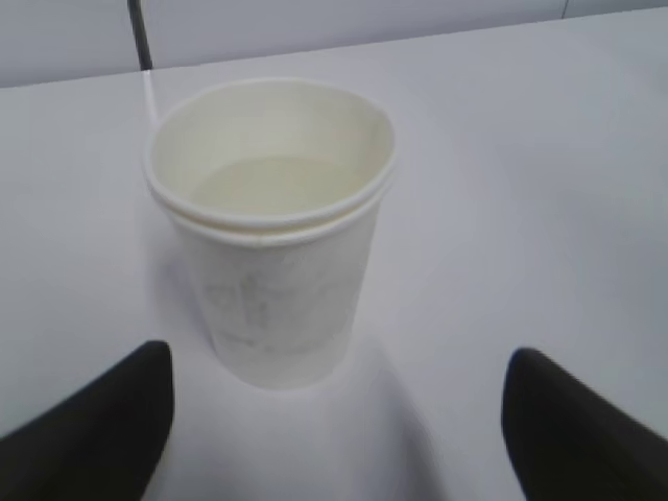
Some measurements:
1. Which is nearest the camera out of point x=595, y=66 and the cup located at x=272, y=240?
the cup located at x=272, y=240
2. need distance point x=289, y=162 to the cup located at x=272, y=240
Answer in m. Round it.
0.07 meters
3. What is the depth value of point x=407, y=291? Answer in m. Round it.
0.20 meters
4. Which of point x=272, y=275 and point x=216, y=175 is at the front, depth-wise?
point x=272, y=275
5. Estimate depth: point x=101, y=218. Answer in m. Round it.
0.23 meters
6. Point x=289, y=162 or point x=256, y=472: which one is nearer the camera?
point x=256, y=472
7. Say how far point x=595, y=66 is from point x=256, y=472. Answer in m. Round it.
0.38 meters
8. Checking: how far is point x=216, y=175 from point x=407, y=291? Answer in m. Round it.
0.09 meters
